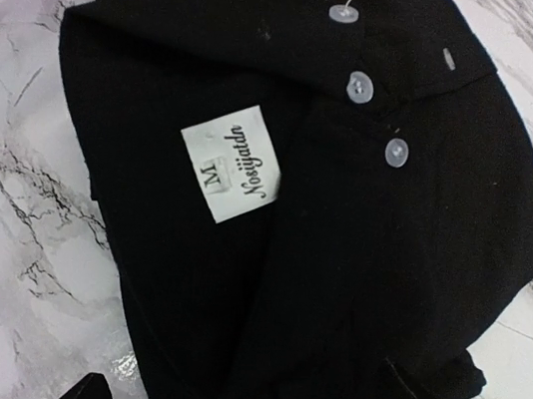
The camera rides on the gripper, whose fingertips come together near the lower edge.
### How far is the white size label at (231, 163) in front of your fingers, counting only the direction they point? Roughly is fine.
4 centimetres

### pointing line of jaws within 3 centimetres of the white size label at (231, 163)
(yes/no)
No

